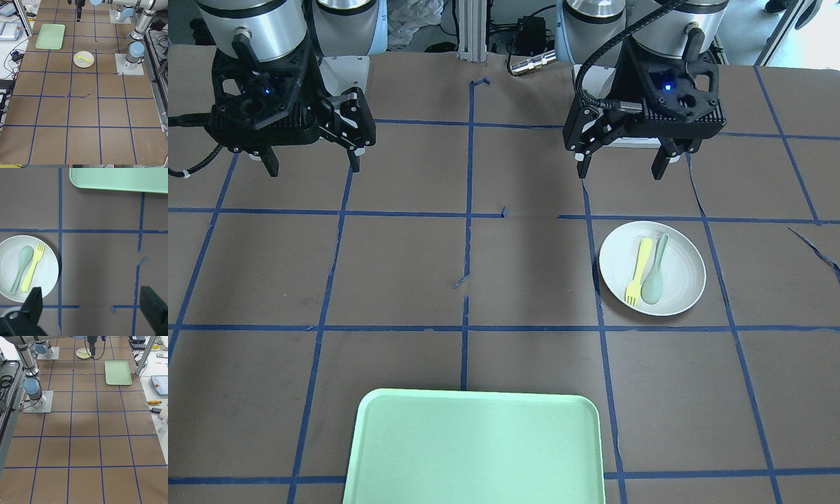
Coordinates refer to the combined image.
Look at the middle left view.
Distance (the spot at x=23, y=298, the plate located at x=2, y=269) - 105 mm
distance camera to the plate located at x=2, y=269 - 484 mm
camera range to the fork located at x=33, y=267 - 479 mm
